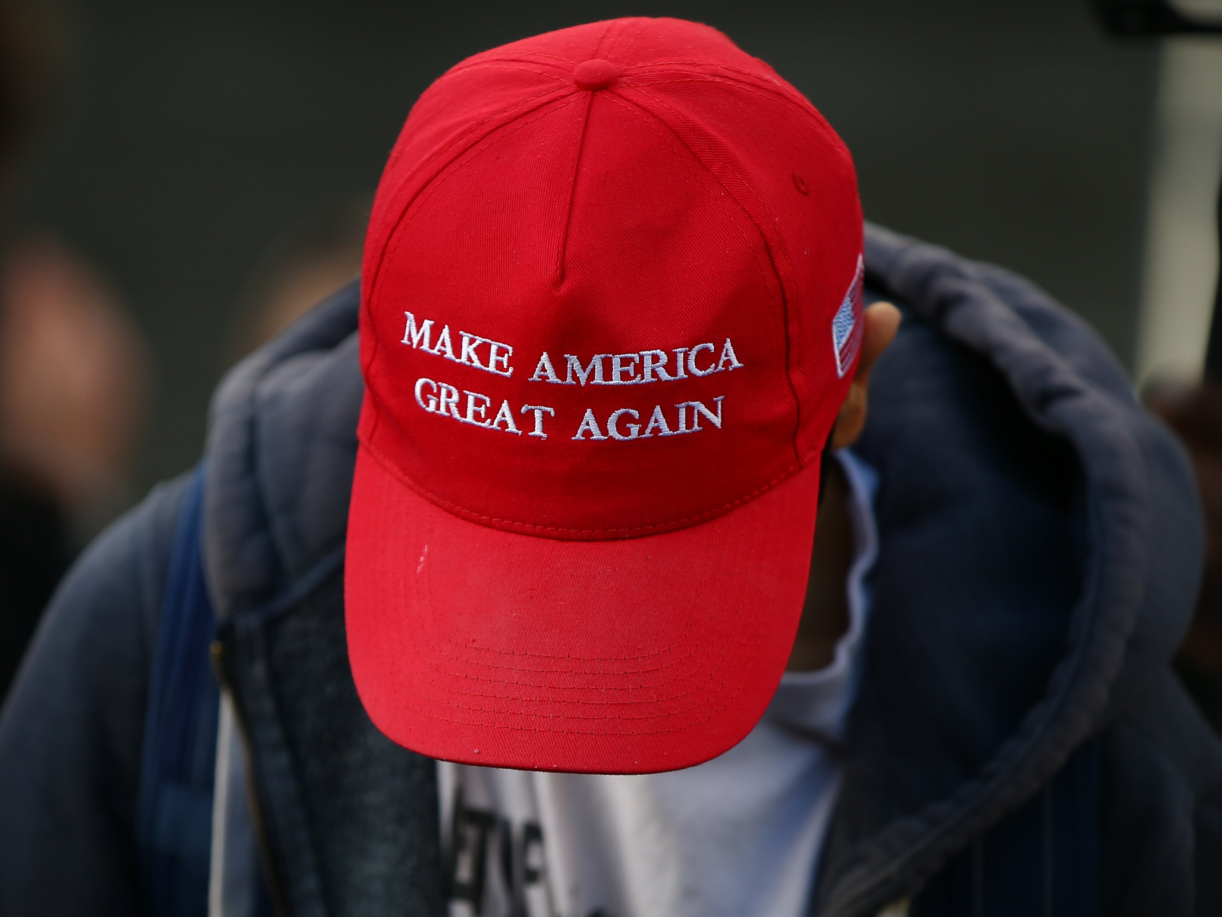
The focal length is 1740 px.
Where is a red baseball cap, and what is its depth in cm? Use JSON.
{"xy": [596, 397], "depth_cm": 62.2}
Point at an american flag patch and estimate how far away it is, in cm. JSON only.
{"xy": [848, 323], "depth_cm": 67.0}
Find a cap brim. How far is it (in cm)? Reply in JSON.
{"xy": [572, 632], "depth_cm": 63.1}
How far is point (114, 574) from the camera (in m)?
0.747
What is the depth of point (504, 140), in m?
0.633
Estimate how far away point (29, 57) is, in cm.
89.1
